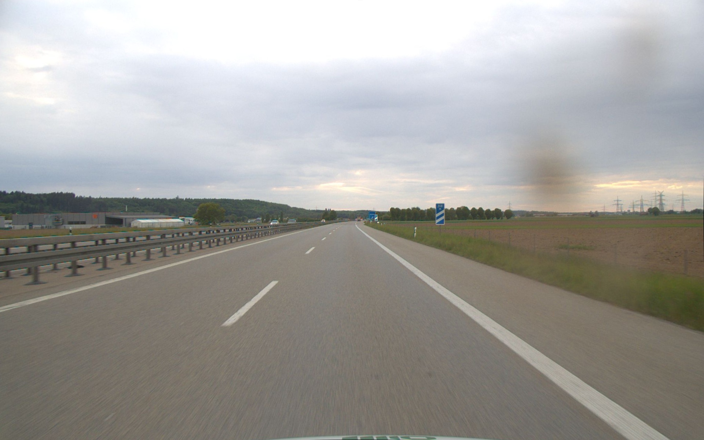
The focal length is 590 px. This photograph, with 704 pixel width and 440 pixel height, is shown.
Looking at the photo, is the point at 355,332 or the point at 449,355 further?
the point at 355,332

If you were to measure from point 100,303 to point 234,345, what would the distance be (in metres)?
4.62

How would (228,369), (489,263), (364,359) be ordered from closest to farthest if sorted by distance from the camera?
(228,369)
(364,359)
(489,263)

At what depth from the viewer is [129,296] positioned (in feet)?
38.6

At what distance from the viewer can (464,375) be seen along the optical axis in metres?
5.98

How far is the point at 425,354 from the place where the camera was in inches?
272

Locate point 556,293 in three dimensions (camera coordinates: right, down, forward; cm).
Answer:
(434, 160, 1294)

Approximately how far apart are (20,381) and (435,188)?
129 feet

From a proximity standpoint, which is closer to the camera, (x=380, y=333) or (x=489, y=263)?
(x=380, y=333)

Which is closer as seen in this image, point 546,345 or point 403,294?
point 546,345

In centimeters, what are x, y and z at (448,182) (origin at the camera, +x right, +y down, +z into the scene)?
(670, -242, 4391)

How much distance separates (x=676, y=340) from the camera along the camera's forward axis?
7.88 metres

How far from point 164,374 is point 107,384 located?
1.88 feet

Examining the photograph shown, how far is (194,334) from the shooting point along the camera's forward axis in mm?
7910

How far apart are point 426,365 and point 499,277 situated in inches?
420

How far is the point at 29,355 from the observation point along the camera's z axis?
21.8 ft

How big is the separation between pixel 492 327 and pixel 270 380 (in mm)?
4071

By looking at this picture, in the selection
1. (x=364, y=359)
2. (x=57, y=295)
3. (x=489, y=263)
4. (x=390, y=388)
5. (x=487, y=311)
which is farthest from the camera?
(x=489, y=263)

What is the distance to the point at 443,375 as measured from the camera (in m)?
5.91

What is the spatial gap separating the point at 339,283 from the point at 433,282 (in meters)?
2.34

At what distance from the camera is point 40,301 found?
10.9 metres

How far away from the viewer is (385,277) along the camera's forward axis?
1614cm

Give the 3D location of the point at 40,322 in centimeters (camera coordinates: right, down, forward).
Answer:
(-472, 150, 882)
